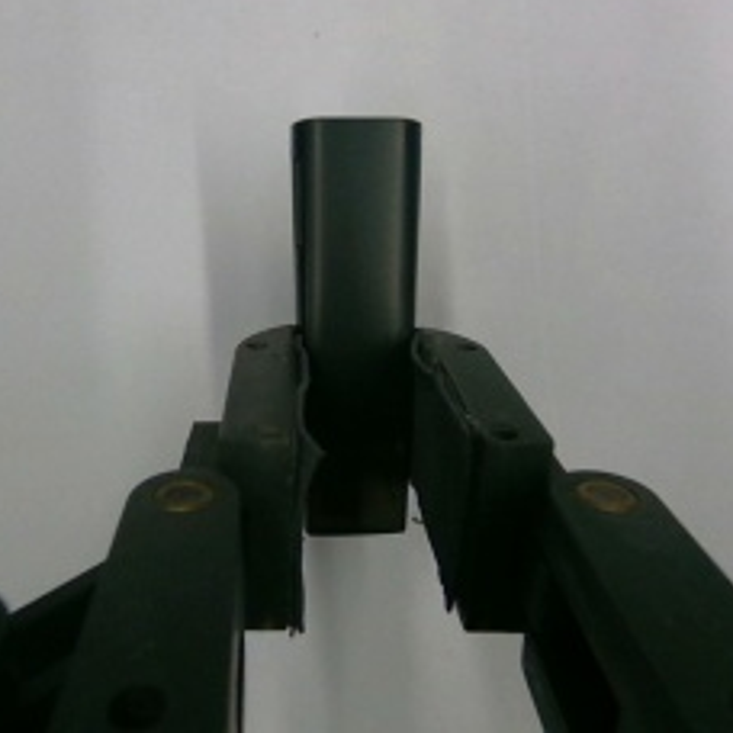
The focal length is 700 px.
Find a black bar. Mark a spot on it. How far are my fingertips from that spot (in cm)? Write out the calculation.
Where the fingertips would meet: pixel (353, 387), depth ≈ 11.2 cm
Black bar: pixel (358, 155), depth ≈ 8.7 cm
Ahead = object depth - fingertip depth = 8.7 - 11.2 = -2.5 cm
Right of the fingertips ≈ -0.1 cm
Down from the fingertips ≈ -3.0 cm
Total distance = sqrt(ahead^2 + right^2 + down^2) = sqrt((-2.5)^2 + (-0.1)^2 + (-3.0)^2) = 3.9 cm
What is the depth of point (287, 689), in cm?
13.0
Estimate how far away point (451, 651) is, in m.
0.130
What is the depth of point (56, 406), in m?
0.134
